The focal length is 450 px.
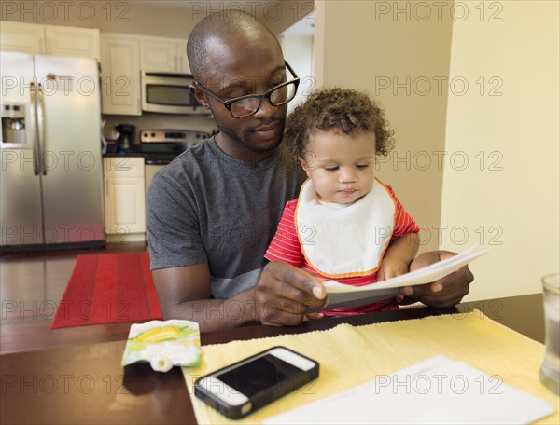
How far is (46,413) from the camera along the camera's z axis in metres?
0.52

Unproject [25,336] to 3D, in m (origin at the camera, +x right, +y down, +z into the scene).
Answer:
(-1.38, 0.67, 2.44)

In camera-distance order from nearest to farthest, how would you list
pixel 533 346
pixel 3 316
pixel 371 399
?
pixel 371 399 < pixel 533 346 < pixel 3 316

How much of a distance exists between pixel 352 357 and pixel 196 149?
82 cm

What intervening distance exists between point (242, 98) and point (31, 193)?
3.89 m

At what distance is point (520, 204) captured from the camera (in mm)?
1907

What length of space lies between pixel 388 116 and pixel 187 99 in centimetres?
372

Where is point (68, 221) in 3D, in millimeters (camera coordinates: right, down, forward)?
(-2085, 87, 4441)

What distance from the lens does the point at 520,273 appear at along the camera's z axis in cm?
193

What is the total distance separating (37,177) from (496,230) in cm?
399

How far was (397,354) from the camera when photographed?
658mm

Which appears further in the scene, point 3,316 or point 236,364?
point 3,316

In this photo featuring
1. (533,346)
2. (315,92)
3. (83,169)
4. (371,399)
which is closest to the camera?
(371,399)

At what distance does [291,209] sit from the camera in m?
1.10

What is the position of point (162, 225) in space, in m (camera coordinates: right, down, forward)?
(-0.30, 0.03, 1.15)

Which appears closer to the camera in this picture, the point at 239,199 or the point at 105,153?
the point at 239,199

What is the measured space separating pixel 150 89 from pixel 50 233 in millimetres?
1838

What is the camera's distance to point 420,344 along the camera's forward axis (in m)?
0.69

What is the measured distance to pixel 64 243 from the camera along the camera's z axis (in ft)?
14.6

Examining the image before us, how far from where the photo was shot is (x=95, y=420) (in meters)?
0.50

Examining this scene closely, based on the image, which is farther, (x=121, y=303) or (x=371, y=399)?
(x=121, y=303)

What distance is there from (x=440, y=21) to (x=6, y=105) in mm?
3828

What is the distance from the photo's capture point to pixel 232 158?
4.13 feet
